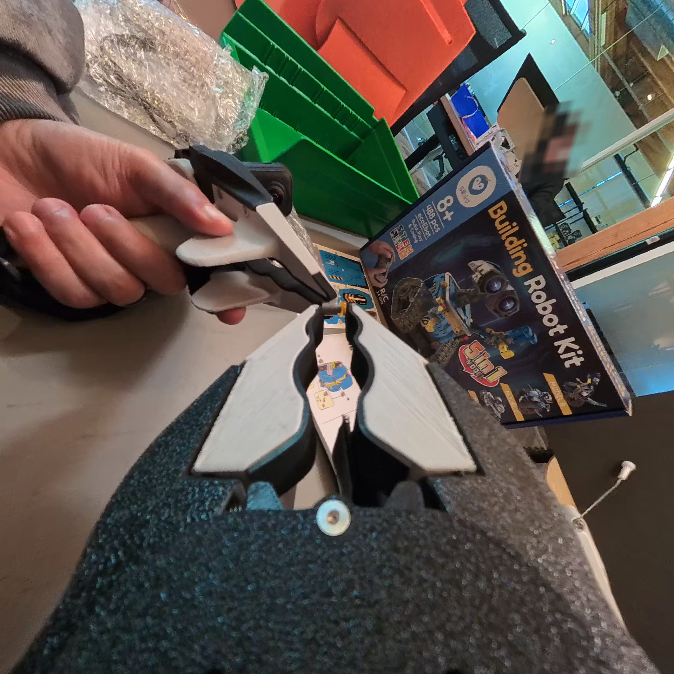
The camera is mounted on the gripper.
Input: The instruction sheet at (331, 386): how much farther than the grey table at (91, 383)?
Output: 137 millimeters
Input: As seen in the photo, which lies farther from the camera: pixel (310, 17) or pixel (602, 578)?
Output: pixel (310, 17)
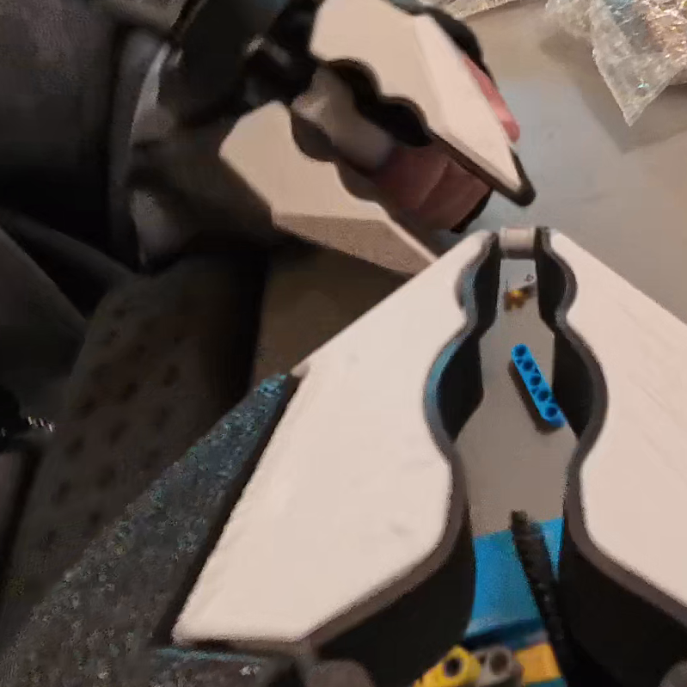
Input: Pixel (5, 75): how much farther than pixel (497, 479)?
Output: 137 millimeters
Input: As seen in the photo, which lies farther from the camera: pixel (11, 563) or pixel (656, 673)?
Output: pixel (11, 563)
